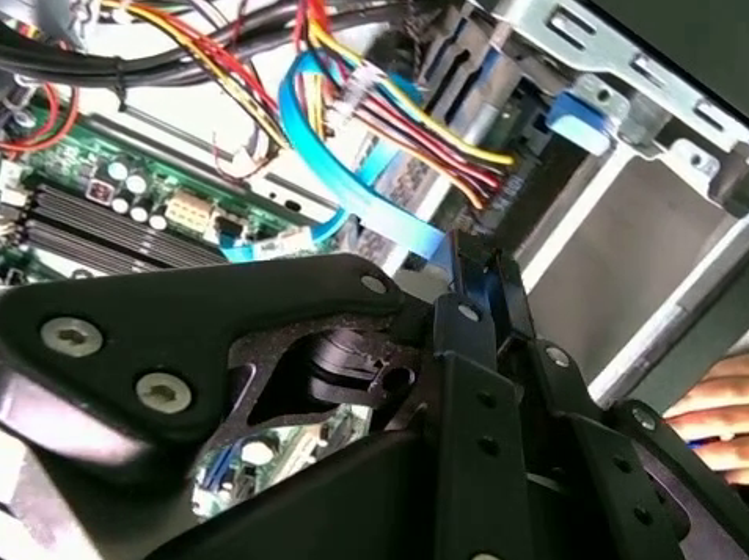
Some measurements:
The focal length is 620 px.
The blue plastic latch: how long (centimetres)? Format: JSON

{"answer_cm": 1.7}

